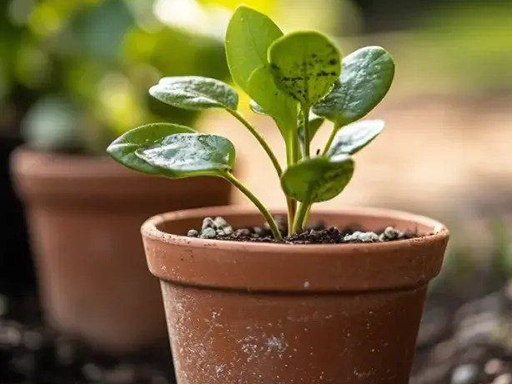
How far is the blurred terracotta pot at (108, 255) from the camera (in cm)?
93.3
